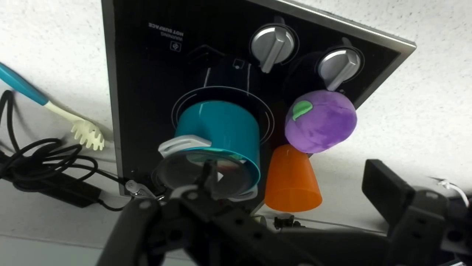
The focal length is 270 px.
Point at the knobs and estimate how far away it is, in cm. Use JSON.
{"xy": [272, 44], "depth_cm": 26.0}
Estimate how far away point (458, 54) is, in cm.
26.3
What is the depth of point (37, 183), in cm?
47.8
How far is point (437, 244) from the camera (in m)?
0.082
